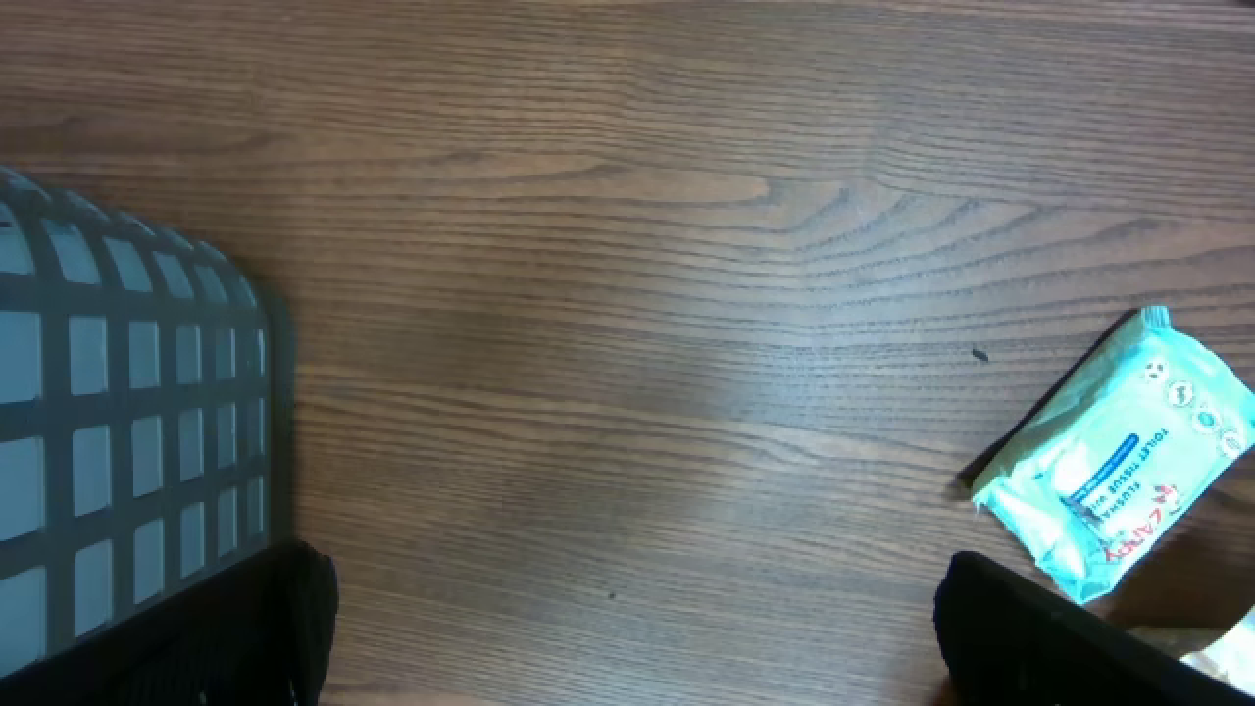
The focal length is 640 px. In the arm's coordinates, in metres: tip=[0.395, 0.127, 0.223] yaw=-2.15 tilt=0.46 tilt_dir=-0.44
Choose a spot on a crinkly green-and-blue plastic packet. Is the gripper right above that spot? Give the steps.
Crinkly green-and-blue plastic packet: pixel (1112, 459)
Going straight down, the gripper lands at: (657, 422)
Offset right in the image ≈ 0.205 m
Offset up in the image ≈ -0.012 m
Image right, in the arm's axes = (cos(yaw), sin(yaw)) = (cos(-2.15), sin(-2.15)) = (-0.547, -0.837)
Image up, in the arm's axes = (-sin(yaw), cos(yaw)) = (0.837, -0.547)
Move = offset right * image right + offset up * image up = 0.205 * (-0.547, -0.837) + (-0.012) * (0.837, -0.547) = (-0.122, -0.165) m
Target = tip + move = (0.395, 0.127) + (-0.122, -0.165) = (0.273, -0.038) m
Length of the move = sqrt((-0.122)^2 + (-0.165)^2) = 0.205 m
Lined up (within 0.02 m)? 0.205 >= 0.02, so no
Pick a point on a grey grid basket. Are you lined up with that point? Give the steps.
Grey grid basket: pixel (138, 453)
Going straight down, the gripper lands at: (657, 422)
Offset right in the image ≈ -0.167 m
Offset up in the image ≈ 0.000 m
Image right, in the arm's axes = (cos(yaw), sin(yaw)) = (cos(-2.15), sin(-2.15)) = (-0.547, -0.837)
Image up, in the arm's axes = (-sin(yaw), cos(yaw)) = (0.837, -0.547)
Move = offset right * image right + offset up * image up = -0.167 * (-0.547, -0.837) + 0.000 * (0.837, -0.547) = (0.091, 0.140) m
Target = tip + move = (0.395, 0.127) + (0.091, 0.140) = (0.486, 0.267) m
Length of the move = sqrt(0.091^2 + 0.140^2) = 0.167 m
Lined up (within 0.02 m)? 0.167 >= 0.02, so no
